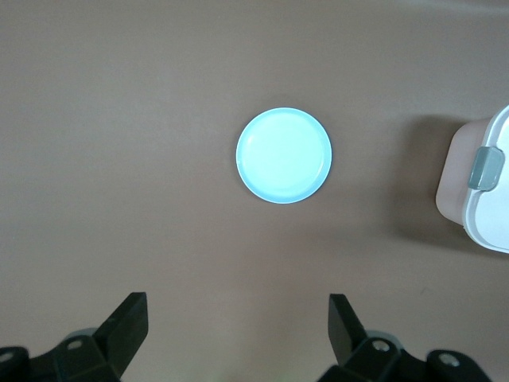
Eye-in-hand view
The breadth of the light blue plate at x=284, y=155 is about 188mm.
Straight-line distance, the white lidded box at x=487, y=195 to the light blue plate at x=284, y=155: 340mm.
